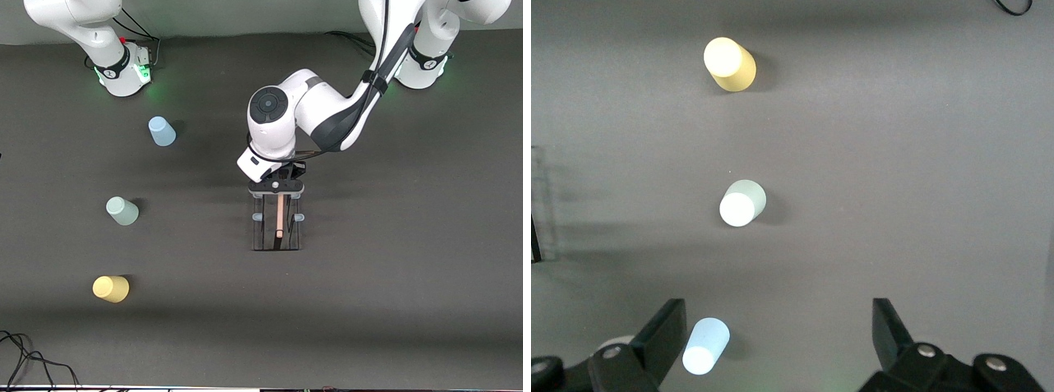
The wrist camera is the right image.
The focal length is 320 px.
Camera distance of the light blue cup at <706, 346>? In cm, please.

55.8 cm, roughly.

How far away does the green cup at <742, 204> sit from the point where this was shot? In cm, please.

About 48.8 cm.

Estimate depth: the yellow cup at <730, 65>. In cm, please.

The camera is 46.7 cm from the yellow cup at <730, 65>.

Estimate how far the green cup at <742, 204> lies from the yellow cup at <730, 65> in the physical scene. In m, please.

Looks like 0.206 m.

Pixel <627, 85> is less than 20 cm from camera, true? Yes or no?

no

